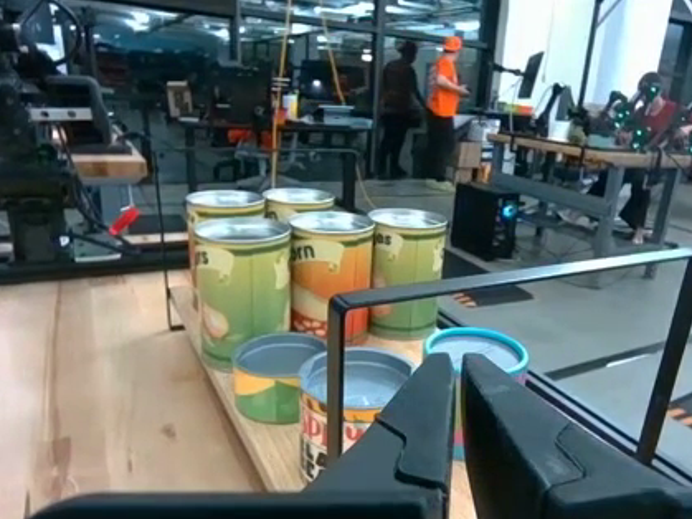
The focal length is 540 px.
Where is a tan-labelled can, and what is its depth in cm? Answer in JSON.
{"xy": [289, 200], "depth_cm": 48.8}
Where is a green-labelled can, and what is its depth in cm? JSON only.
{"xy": [271, 359], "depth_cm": 34.6}
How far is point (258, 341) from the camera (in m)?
0.35
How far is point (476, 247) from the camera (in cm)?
427.8
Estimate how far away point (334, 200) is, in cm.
50.8
